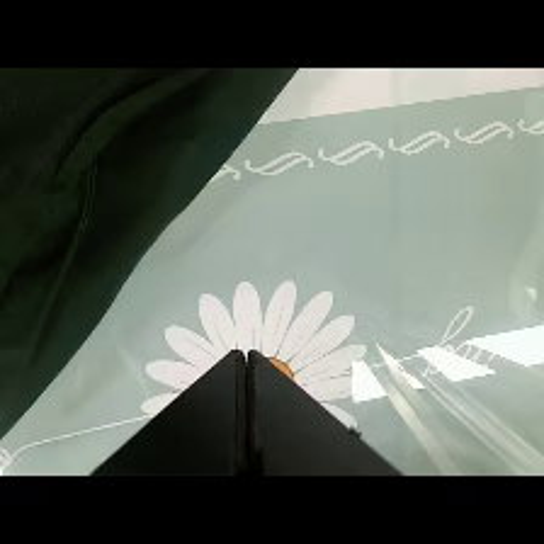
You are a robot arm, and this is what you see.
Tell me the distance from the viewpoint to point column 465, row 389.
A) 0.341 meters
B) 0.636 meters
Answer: A
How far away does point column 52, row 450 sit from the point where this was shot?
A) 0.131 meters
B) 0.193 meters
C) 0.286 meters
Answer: C
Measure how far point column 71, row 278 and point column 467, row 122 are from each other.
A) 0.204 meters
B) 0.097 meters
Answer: A
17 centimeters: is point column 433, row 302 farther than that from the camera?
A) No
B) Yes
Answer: B
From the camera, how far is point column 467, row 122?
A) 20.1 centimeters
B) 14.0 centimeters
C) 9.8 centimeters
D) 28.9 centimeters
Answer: D
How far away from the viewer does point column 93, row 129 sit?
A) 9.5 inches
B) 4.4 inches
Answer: A
